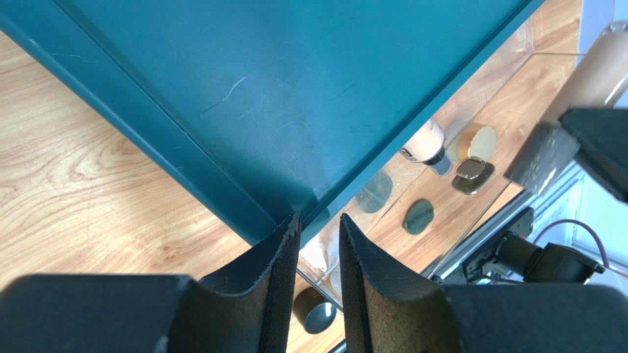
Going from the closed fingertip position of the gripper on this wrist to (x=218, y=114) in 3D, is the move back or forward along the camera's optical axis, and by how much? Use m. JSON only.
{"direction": "back", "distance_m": 0.031}

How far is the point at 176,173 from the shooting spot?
0.369ft

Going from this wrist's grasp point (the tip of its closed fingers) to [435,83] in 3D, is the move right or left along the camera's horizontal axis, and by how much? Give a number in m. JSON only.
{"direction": "right", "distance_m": 0.063}

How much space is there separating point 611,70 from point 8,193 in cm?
40.6

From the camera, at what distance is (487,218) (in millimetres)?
564

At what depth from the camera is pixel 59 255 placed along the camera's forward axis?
246 millimetres

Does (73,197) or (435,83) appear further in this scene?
(73,197)

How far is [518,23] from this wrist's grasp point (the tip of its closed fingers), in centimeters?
16.7

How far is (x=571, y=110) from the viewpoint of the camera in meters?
0.21

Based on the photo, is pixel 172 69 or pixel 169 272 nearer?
pixel 172 69

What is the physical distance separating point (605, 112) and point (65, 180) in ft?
1.22

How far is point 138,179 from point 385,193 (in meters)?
0.27

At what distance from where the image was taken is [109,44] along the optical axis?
0.10 meters

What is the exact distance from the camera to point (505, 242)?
1.912ft

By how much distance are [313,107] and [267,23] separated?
3.7 centimetres

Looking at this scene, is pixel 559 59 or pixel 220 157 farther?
pixel 559 59

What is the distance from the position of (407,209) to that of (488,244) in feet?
0.78

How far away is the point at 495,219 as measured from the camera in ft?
1.90

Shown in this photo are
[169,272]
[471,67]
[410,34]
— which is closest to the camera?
[410,34]

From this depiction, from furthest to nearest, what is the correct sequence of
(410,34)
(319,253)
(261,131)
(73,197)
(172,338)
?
1. (319,253)
2. (73,197)
3. (410,34)
4. (261,131)
5. (172,338)

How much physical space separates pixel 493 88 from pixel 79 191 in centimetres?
50.2

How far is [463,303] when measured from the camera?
31mm

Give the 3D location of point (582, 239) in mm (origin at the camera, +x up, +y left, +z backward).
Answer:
(-147, -643, -767)

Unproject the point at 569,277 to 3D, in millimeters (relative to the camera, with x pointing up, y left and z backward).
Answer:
(-150, -384, -481)

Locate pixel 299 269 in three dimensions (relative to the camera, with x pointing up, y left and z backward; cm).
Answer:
(-10.7, 2.2, -37.7)

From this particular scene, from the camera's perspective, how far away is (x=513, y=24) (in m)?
0.18

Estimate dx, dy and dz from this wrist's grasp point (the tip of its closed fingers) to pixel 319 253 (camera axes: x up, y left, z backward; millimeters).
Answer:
(-71, -2, -235)
